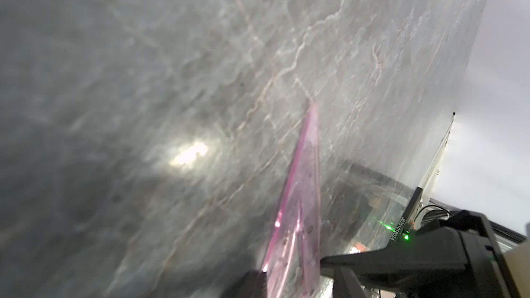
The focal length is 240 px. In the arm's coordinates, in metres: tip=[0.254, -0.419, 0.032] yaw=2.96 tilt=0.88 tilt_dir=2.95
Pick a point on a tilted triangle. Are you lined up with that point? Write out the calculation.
Tilted triangle: pixel (302, 201)
Going straight down, the gripper lands at: (271, 263)
Gap right in the image: about 0.020 m
Gap up in the image: about 0.018 m
Image right, in the arm's axes = (cos(yaw), sin(yaw)) = (cos(2.96), sin(2.96)) = (-0.984, 0.181)
Image up, in the arm's axes = (-sin(yaw), cos(yaw)) = (-0.181, -0.984)
Move = gap right * image right + gap up * image up = 0.020 * (-0.984, 0.181) + 0.018 * (-0.181, -0.984) = (-0.023, -0.014) m
Goal = tip + move = (0.254, -0.419) + (-0.023, -0.014) = (0.231, -0.433) m
Length of the move = sqrt((-0.023)^2 + (-0.014)^2) = 0.027 m
Lined up (within 0.02 m)? 0.027 >= 0.02, so no
